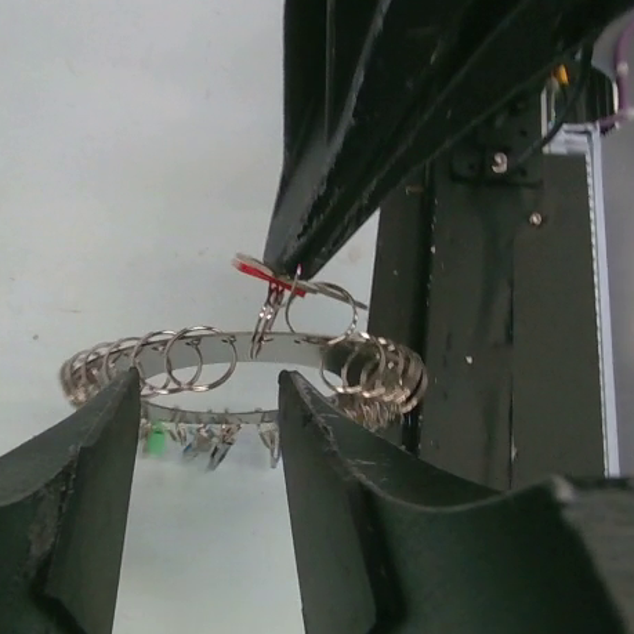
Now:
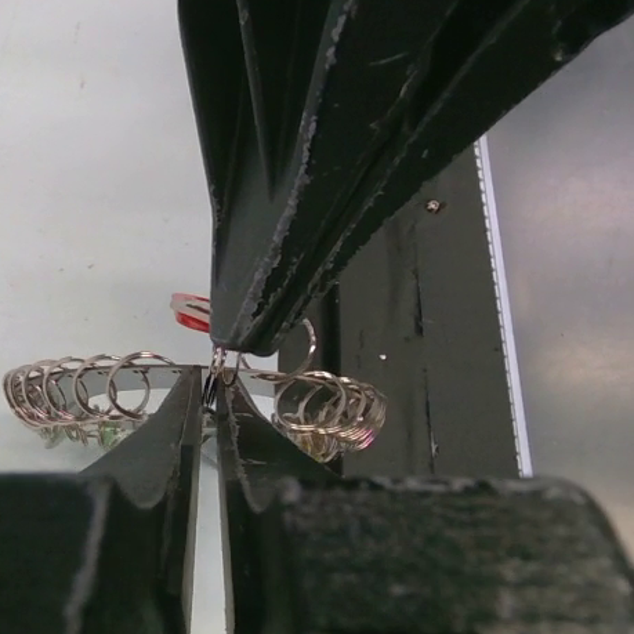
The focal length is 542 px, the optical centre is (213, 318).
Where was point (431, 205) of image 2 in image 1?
[533, 218]
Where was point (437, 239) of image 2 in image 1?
[536, 252]
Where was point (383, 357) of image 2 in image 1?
[469, 359]
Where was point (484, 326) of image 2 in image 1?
[579, 340]
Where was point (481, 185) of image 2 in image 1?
[590, 202]
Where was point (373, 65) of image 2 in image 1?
moved
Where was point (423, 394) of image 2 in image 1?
[507, 399]
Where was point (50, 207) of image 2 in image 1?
[170, 200]
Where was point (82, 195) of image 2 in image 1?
[199, 191]
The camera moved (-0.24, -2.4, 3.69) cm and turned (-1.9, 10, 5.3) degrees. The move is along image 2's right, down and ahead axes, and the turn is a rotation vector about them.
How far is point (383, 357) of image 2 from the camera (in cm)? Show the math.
Same point in image 1: (469, 359)
Lens distortion: small
Corrected for the turn = (469, 359) rotated by (1.9, -10, -5.3) degrees = (363, 321)
Shift in y = 321 - 357 = -36 px
Pixels from centre = 321 - 318 = 3 px
Depth = (focal length * move down - pixels from centre * move ahead) / shift = (542 * (-2.4) - 3 * 3.69) / (-36) = (-1300.8 - 11.07) / (-36) = -1311.87 / (-36) = 36.4 cm
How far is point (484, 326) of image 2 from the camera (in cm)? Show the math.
Same point in image 1: (579, 340)
Lens distortion: small
Corrected for the turn = (579, 340) rotated by (1.9, -10, -5.3) degrees = (454, 294)
Shift in y = 294 - 326 = -32 px
Pixels from centre = 294 - 318 = -24 px
Depth = (focal length * move down - pixels from centre * move ahead) / shift = (542 * (-2.4) - (-24) * 3.69) / (-32) = (-1300.8 - (-88.56)) / (-32) = -1212.24 / (-32) = 37.9 cm
